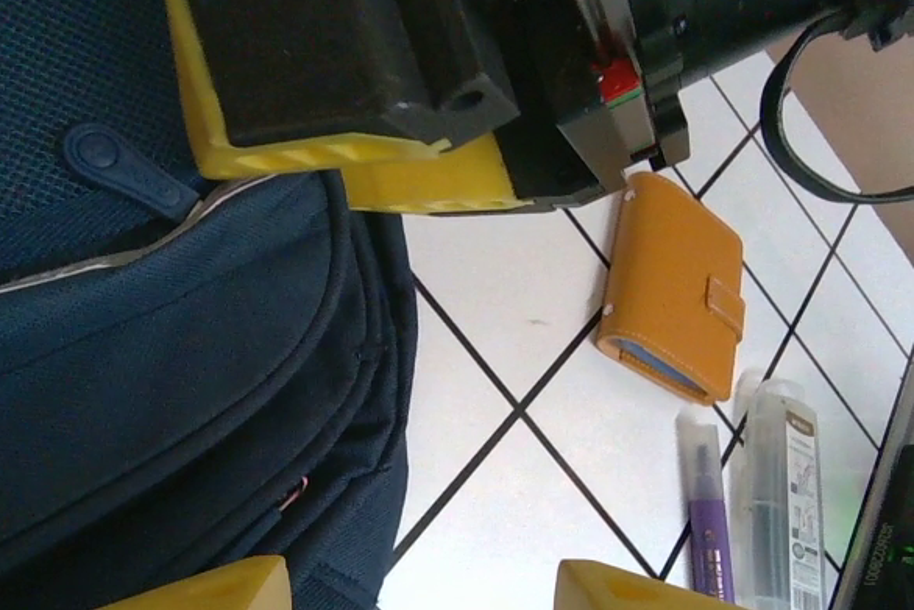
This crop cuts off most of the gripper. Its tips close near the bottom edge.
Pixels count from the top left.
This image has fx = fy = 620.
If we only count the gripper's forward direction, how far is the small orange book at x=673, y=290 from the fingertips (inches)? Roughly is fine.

About 8 inches

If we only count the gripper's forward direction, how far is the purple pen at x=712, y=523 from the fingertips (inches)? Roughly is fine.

About 6 inches

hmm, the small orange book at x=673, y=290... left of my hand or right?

Right

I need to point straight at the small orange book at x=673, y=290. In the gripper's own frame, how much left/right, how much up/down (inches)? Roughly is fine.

Right: 5 inches, down: 1 inch

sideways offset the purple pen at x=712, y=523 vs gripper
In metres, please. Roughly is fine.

Right: 0.13 metres

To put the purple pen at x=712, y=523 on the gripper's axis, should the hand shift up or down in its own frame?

Down

